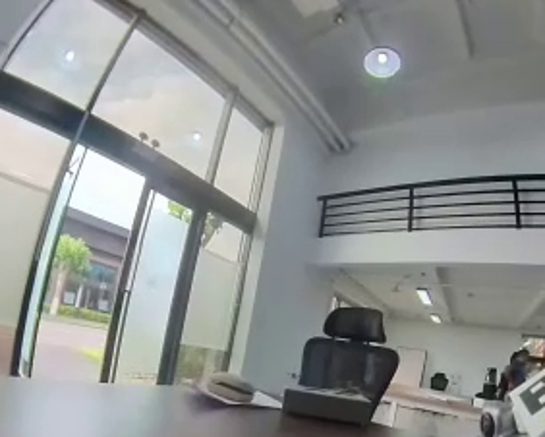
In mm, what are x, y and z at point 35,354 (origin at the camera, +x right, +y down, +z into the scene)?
(-2049, 1053, 1844)

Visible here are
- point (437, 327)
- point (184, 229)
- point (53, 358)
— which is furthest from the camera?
point (437, 327)

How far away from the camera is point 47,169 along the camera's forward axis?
2.289 m

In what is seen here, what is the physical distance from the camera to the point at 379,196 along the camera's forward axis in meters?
4.692

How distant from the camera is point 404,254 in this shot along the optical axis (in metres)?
3.957

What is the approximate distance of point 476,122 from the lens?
4243 mm

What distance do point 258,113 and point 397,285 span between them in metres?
3.763

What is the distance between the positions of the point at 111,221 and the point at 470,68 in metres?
5.652

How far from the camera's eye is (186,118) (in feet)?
11.923

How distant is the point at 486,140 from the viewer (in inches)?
159.36

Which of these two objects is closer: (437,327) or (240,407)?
(240,407)

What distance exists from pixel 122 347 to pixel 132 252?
97.7 centimetres

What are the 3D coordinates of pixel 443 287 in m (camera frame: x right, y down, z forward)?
(3.020, 1.055, 4.706)

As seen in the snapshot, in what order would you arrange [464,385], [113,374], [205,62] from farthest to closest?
[464,385] → [205,62] → [113,374]

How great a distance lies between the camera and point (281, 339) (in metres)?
3.965

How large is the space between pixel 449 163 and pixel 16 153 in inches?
207.16

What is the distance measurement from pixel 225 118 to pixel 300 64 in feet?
5.827

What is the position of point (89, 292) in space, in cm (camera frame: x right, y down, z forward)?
(-172.6, 62.6, 238.4)

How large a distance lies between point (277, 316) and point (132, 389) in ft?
11.678

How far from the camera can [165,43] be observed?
11.501 ft

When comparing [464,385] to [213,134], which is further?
[464,385]

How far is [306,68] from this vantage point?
503.0cm

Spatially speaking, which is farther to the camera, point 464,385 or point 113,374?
point 464,385
